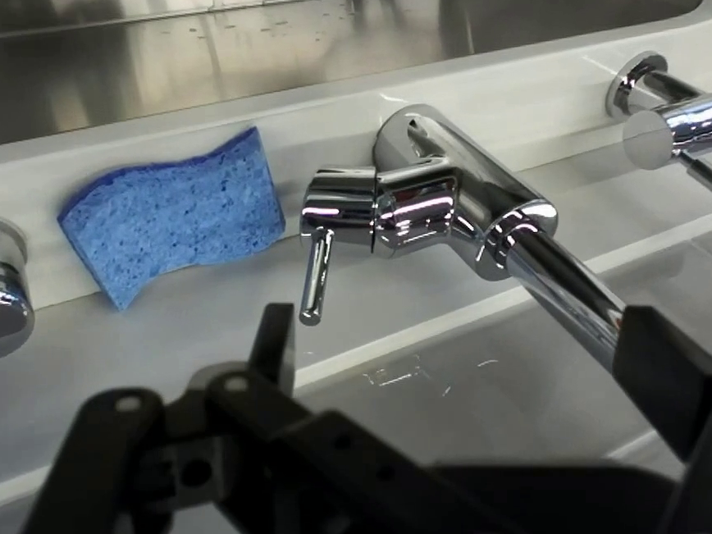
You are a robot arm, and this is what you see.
| camera-to-spot at x=128, y=30 distance (cm) | 41 |
| the lever @ x=317, y=272 depth from viewpoint (cm) | 28 |
| sensor-to-tap @ x=468, y=178 distance (cm) | 32 |
| farther from lens, the counter @ x=525, y=100 or the spot at x=307, y=166 | counter @ x=525, y=100 |
| estimated 3D distance, the spot at x=307, y=166 to the lever @ x=317, y=272 (cm) | 10 |
| the spot at x=499, y=328 camera distance (cm) | 35 |
| the spot at x=472, y=239 distance from lens (cm) | 31 |
